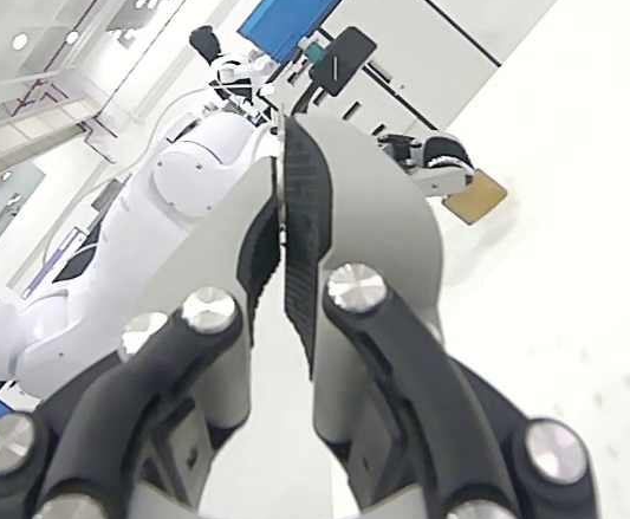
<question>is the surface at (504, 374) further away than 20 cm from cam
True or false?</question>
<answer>true</answer>
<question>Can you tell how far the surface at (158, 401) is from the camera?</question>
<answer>9.0 cm</answer>
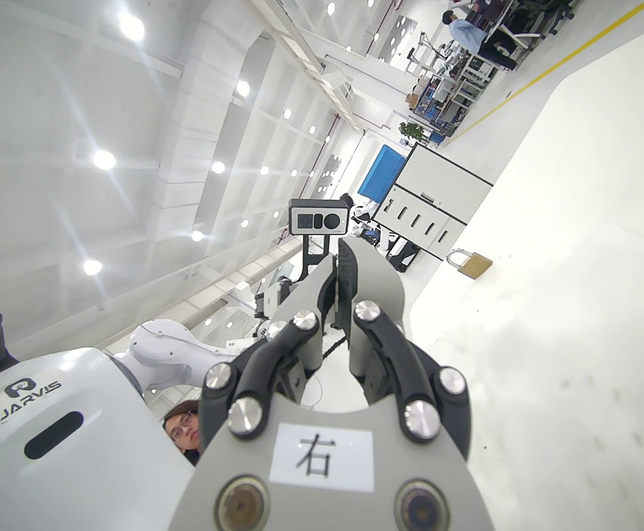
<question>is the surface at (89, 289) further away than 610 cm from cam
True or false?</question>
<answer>false</answer>
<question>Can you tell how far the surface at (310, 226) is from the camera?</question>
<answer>27.0 cm</answer>
